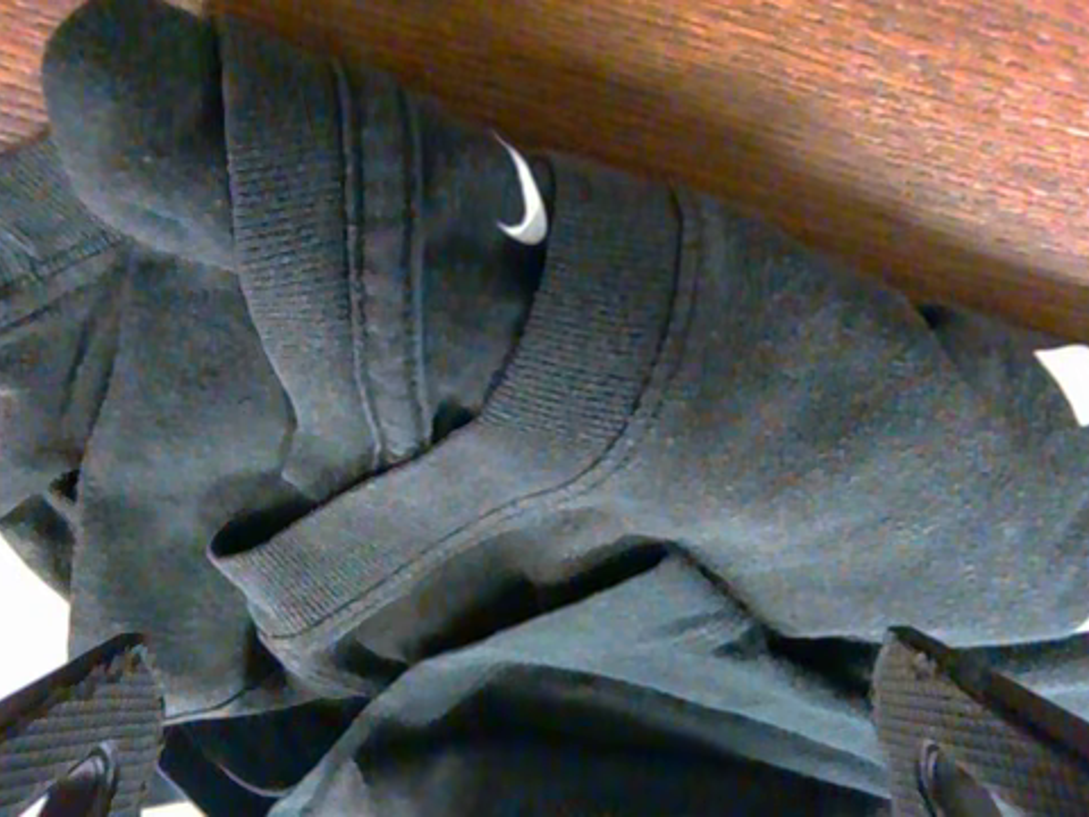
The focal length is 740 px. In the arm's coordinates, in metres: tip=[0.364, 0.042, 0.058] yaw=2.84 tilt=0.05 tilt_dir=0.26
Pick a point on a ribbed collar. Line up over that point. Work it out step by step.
Ribbed collar: at (473, 455)
Spot straight below the gripper: (525, 510)
Gap right in the picture ≈ -0.009 m
Gap up in the picture ≈ 0.012 m
Picture right, in the arm's axes = (cos(yaw), sin(yaw)) = (cos(2.84), sin(2.84)) = (-0.955, 0.297)
Picture up, in the arm's axes = (-sin(yaw), cos(yaw)) = (-0.297, -0.955)
Move = gap right · picture right + gap up · picture up = -0.009 · (-0.955, 0.297) + 0.012 · (-0.297, -0.955) = (0.005, -0.014) m
Target = tip + move = (0.364, 0.042) + (0.005, -0.014) = (0.369, 0.028) m
Length of the move = √(0.005² + (-0.014)²) = 0.015 m
Lined up already (within 0.02 m)? 0.015 < 0.02, so yes
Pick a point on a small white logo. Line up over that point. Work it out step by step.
Small white logo: at (532, 223)
Spot straight below the gripper: (525, 510)
Gap right in the picture ≈ 0.000 m
Gap up in the picture ≈ 0.048 m
Picture right, in the arm's axes = (cos(yaw), sin(yaw)) = (cos(2.84), sin(2.84)) = (-0.955, 0.297)
Picture up, in the arm's axes = (-sin(yaw), cos(yaw)) = (-0.297, -0.955)
Move = gap right · picture right + gap up · picture up = 0.000 · (-0.955, 0.297) + 0.048 · (-0.297, -0.955) = (-0.014, -0.046) m
Target = tip + move = (0.364, 0.042) + (-0.014, -0.046) = (0.350, -0.004) m
Length of the move = √((-0.014)² + (-0.046)²) = 0.048 m
Lined up already (within 0.02 m)? 0.048 ≥ 0.02, so no
